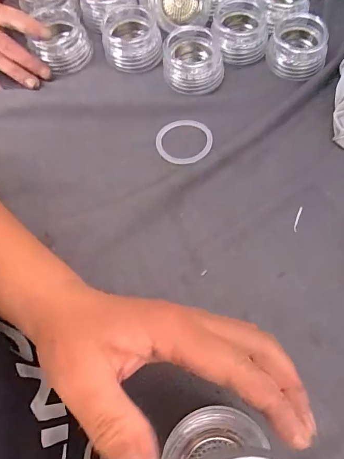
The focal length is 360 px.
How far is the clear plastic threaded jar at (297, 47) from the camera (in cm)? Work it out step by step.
Edge pixels: (298, 13), (298, 81)
Real size ≈ 7.2 cm
Apparent size = 81 - 13 = 68 px
Depth = focal length · real size / apparent size = 360 · 7.2 / 68 = 38.1 cm
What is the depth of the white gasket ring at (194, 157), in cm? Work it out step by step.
Edge pixels: (155, 142), (213, 142)
Real size ≈ 5.7 cm
Apparent size = 213 - 155 = 58 px
Depth = focal length · real size / apparent size = 360 · 5.7 / 58 = 35.4 cm
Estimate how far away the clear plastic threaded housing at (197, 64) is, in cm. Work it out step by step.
Edge pixels: (193, 25), (193, 94)
Real size ≈ 7.2 cm
Apparent size = 94 - 25 = 69 px
Depth = focal length · real size / apparent size = 360 · 7.2 / 69 = 37.6 cm
